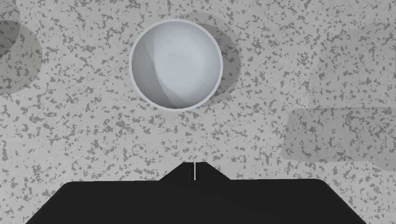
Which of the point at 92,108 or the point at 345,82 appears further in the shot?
the point at 345,82

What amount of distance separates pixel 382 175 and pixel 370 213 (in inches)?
1.93

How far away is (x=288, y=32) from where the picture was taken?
31.7 centimetres

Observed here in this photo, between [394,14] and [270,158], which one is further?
[394,14]

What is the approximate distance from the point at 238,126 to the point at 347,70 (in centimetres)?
15.7

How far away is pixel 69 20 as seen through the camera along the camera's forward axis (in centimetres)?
29.6

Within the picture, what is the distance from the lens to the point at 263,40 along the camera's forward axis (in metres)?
0.31

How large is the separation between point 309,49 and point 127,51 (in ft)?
0.72

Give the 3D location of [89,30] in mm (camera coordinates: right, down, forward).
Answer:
(-126, -94, 297)

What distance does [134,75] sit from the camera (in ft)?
0.90

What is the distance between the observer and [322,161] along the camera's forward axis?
0.31 metres

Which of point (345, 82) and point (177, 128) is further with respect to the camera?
point (345, 82)

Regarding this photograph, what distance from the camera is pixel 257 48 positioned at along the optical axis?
1.026ft

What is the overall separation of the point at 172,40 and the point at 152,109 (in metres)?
0.08

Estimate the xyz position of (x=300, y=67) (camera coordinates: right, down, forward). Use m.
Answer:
(0.126, -0.056, 0.316)

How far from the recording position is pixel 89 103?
11.53 inches

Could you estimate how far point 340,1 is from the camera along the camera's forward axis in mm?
325
